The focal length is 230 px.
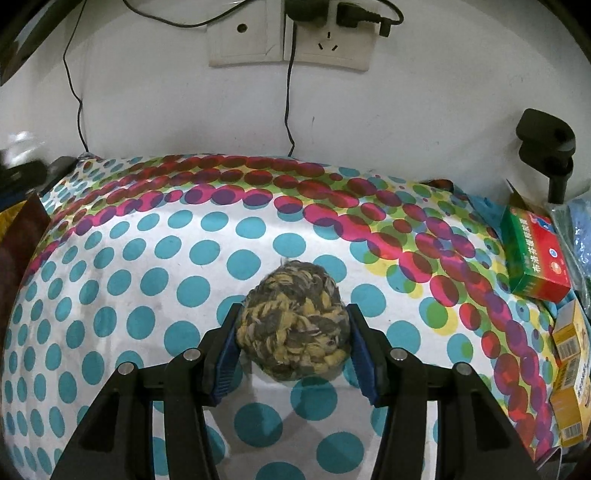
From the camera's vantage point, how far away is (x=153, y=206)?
0.20 metres

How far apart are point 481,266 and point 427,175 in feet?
0.44

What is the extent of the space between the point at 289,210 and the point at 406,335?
0.444ft

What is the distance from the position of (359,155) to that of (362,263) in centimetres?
14.9

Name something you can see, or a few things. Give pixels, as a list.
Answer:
- green-and-red box (538, 258)

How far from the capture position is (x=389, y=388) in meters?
0.06

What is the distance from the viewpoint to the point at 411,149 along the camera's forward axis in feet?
0.76

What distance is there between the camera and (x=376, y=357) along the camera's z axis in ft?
0.23

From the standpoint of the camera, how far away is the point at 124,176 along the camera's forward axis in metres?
0.25

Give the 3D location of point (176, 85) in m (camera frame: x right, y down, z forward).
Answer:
(-0.145, -0.192, 0.213)

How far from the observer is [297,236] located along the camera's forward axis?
0.18 meters

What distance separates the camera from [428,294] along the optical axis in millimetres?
146

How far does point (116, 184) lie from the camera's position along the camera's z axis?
237mm

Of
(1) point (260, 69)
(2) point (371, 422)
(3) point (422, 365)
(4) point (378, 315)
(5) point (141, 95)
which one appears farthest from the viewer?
(5) point (141, 95)

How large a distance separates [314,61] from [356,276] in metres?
0.21

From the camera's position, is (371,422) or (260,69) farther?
(260,69)

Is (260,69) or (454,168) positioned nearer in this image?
(260,69)

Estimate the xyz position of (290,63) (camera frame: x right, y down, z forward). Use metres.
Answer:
(-0.005, -0.178, 0.186)
